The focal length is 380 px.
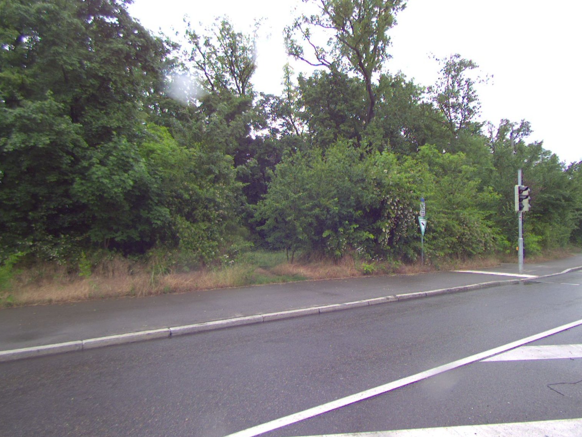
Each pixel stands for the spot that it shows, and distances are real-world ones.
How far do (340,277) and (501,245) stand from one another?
13258mm

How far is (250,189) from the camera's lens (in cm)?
2872

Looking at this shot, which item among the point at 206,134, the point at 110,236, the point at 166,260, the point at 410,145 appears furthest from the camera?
the point at 410,145

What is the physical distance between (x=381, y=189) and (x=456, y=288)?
461 centimetres

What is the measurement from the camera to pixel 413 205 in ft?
50.5

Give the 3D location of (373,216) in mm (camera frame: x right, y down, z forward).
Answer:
(3168, -97, 14457)

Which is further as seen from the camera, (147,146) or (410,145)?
(410,145)

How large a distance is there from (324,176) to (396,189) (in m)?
2.80

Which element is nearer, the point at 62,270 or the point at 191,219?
the point at 62,270

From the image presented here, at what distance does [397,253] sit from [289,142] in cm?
1349

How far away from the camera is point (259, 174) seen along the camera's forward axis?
30.7 meters

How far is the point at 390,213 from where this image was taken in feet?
42.6

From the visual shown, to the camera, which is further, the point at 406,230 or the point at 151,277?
the point at 406,230

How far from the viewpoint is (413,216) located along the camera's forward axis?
15.4 m

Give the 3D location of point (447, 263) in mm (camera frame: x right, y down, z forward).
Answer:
(6680, 1852, 15915)

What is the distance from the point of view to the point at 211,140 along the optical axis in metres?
13.9

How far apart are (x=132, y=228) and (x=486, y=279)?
34.6ft

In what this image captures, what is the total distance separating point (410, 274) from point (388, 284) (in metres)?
2.84

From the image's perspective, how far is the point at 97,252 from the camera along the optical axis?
427 inches

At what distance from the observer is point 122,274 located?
418 inches

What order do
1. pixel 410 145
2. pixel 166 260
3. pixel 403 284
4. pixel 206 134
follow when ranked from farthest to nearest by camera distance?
pixel 410 145 > pixel 206 134 > pixel 166 260 > pixel 403 284

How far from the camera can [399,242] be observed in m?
15.1

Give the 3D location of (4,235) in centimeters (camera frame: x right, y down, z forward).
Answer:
(-918, 51, 1221)
